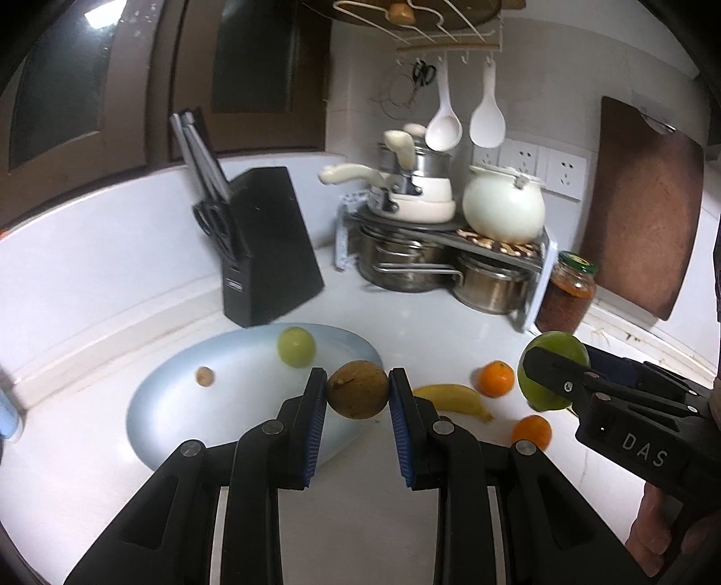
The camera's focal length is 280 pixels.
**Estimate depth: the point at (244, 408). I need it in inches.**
10.8 inches

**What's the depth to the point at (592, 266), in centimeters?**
34.0 centimeters

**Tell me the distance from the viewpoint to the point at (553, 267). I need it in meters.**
0.386 meters

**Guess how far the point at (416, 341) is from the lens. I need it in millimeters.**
403 millimeters

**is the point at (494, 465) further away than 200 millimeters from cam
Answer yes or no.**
no

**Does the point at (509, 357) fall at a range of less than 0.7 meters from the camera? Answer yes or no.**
yes

